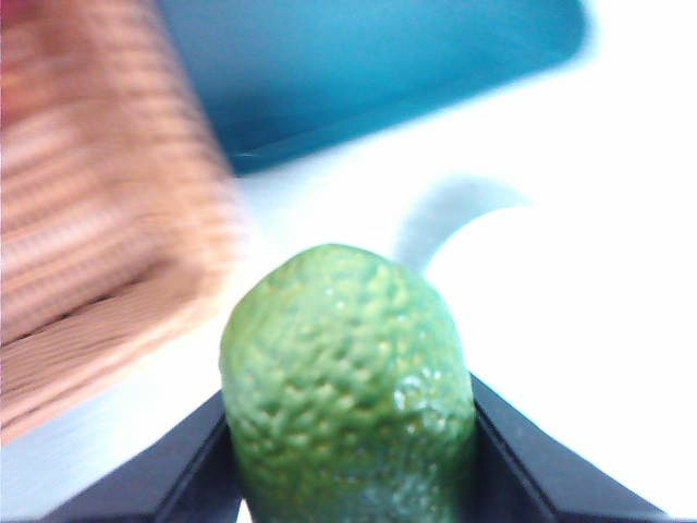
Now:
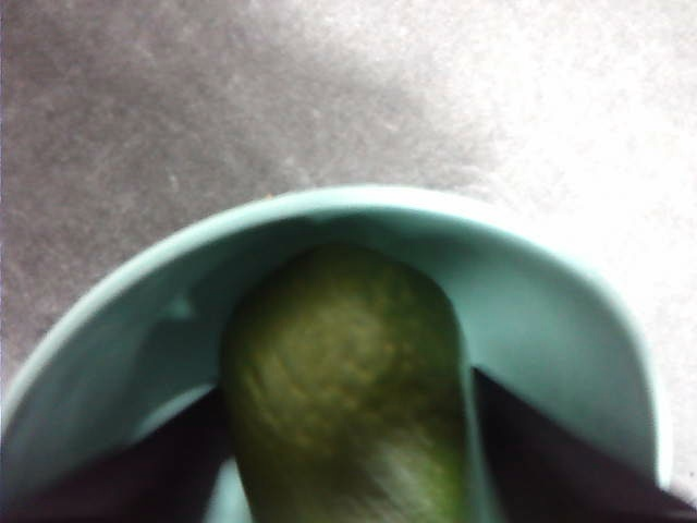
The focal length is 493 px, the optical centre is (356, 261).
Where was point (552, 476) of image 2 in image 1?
on the gripper
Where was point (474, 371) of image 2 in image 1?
on the gripper
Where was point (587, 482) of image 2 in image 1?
on the gripper
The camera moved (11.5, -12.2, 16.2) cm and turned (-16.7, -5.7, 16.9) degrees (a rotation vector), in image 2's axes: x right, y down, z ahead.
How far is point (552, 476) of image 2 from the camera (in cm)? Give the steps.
In image 1: it moves with the camera, so can't triangulate
Estimated depth ≈ 8.0 cm
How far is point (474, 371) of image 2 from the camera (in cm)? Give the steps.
In image 1: it moves with the camera, so can't triangulate
Estimated depth ≈ 11.9 cm
